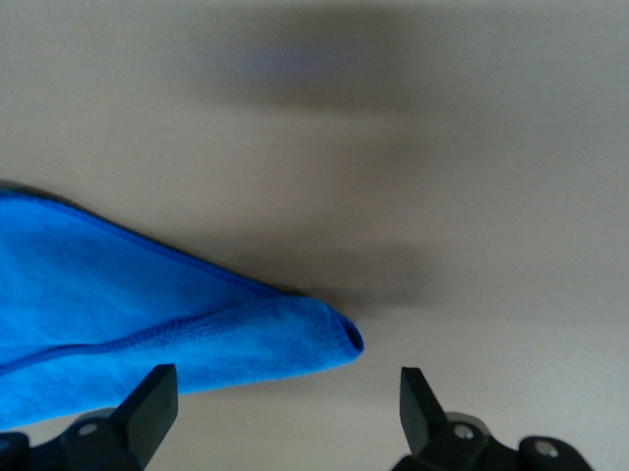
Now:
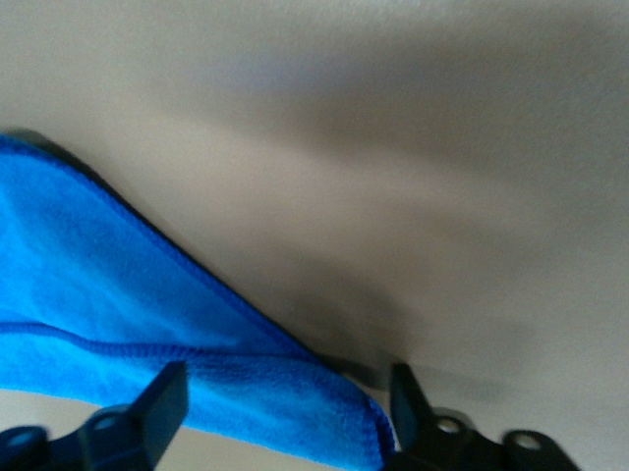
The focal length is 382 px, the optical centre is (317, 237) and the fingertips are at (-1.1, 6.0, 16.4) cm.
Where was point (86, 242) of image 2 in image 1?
[78, 258]
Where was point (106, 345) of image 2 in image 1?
[115, 342]
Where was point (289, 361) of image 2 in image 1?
[266, 299]
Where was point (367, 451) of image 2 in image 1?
[340, 342]
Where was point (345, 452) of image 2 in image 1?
[326, 351]
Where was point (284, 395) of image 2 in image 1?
[270, 325]
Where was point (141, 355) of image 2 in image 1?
[148, 338]
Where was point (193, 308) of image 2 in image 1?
[180, 284]
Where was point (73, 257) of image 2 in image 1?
[69, 273]
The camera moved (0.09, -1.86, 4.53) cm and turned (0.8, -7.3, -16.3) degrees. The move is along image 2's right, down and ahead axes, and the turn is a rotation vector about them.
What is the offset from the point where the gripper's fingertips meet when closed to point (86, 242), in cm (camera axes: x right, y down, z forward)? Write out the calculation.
In image 1: (78, 258)
Lens distortion: small
Without the rotation = (78, 258) rotated by (-0.8, 7.3, 16.3) degrees = (143, 205)
Parallax in x = 143 - 86 = 57 px
Pixels from centre = 143 - 317 = -174 px
Depth = (focal length · move right - pixels from centre · move ahead) / parallax = (382 · 0.09 - (-174) · 4.53) / 57 = (34.38 - (-788.22)) / 57 = 822.6 / 57 = 14.4 cm
Right of the camera = (x - centre x) · depth / focal length = (86 - 317) · 14.4 / 382 = -8.7 cm
Down from the camera = (y - centre y) · depth / focal length = (242 - 237) · 14.4 / 382 = 0.2 cm
From the fingertips = (right, down, depth) - fingertips = (-8.7, 0.2, 14.4) - (-1.1, 6.0, 16.4) = (-7.6, -5.8, -2.0) cm
Would closing now pinch that exact spot? no
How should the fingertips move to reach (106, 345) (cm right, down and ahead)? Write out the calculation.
In image 1: (115, 342)
Lens distortion: small
Without the rotation = (115, 342) rotated by (-0.8, 7.3, 16.3) degrees = (152, 290)
Parallax in y = 290 - 345 = -55 px
Pixels from centre = 290 - 237 = 53 px
Depth = (focal length · move down - pixels from centre · move ahead) / parallax = (382 · (-1.86) - 53 · 4.53) / (-55) = (-710.52 - 240.09) / (-55) = -950.61 / (-55) = 17.3 cm
Right of the camera = (x - centre x) · depth / focal length = (106 - 317) · 17.3 / 382 = -9.6 cm
Down from the camera = (y - centre y) · depth / focal length = (345 - 237) · 17.3 / 382 = 4.9 cm
From the fingertips = (right, down, depth) - fingertips = (-9.6, 4.9, 17.3) - (-1.1, 6.0, 16.4) = (-8.5, -1.1, 0.9) cm
Would closing now pinch that exact spot? no
